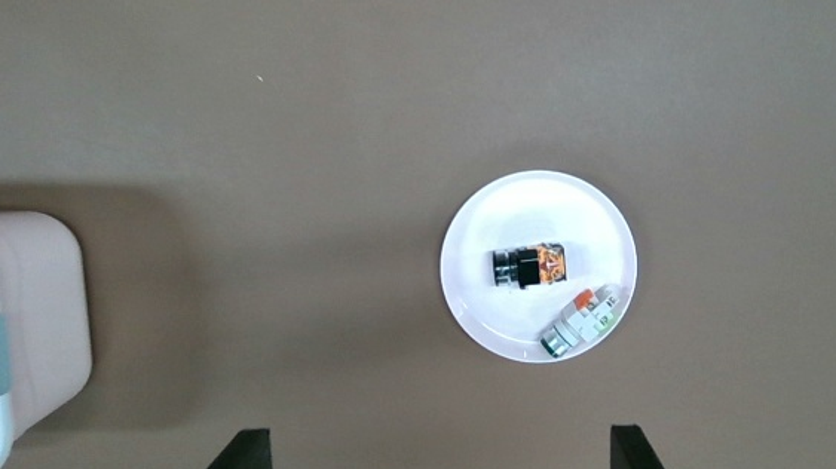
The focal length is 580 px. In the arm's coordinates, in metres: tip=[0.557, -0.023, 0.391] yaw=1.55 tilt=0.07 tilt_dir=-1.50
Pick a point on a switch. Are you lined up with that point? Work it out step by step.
Switch: pixel (532, 266)
Going straight down, the gripper lands at: (490, 238)
Error right in the image ≈ 0.040 m
Error up in the image ≈ -0.022 m
Image right, in the arm's axes = (cos(yaw), sin(yaw)) = (cos(1.55), sin(1.55)) = (0.021, 1.000)
Image up, in the arm's axes = (-sin(yaw), cos(yaw)) = (-1.000, 0.021)
Move = error right · image right + error up · image up = 0.040 · (0.021, 1.000) + (-0.022) · (-1.000, 0.021) = (0.023, 0.040) m
Target = tip + move = (0.557, -0.023) + (0.023, 0.040) = (0.580, 0.017) m
Length of the move = √(0.023² + 0.040²) = 0.046 m
Lined up (within 0.02 m)? 0.046 ≥ 0.02, so no
